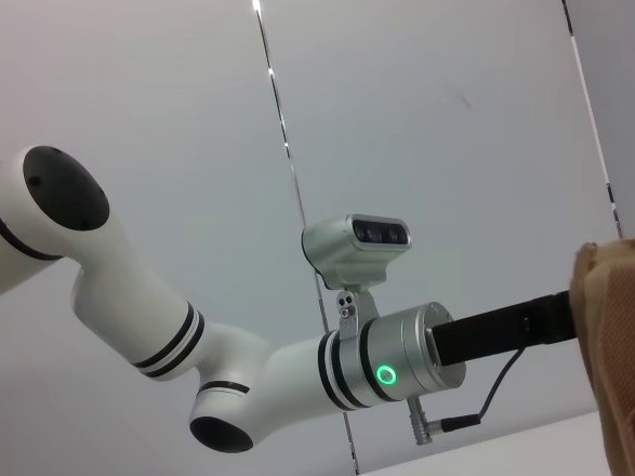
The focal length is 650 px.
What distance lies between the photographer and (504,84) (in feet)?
2.792

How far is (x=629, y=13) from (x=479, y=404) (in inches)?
19.73

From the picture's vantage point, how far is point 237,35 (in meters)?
0.825

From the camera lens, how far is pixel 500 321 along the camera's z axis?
41.0 cm

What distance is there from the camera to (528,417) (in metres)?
0.817

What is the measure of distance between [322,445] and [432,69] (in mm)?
492

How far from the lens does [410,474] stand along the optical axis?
75.1 cm

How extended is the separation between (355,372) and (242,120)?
1.483 feet

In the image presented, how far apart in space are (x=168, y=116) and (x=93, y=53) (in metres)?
0.115

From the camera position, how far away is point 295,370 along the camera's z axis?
485 mm

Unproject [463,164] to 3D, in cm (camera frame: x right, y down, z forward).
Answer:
(18.7, -9.4, 83.8)

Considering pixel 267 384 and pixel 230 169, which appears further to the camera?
pixel 230 169

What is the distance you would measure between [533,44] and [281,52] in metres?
0.329

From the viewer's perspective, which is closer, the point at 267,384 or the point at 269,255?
the point at 267,384

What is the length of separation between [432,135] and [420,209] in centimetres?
9.6

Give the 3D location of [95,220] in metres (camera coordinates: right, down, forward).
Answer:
(-0.145, -0.012, 0.433)

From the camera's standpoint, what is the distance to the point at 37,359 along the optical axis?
0.780 metres

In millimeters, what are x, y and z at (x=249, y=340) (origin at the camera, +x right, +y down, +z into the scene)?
(-54, 81, 520)

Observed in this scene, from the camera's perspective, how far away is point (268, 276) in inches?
31.73

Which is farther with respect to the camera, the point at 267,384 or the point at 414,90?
the point at 414,90

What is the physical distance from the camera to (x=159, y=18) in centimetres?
81.8
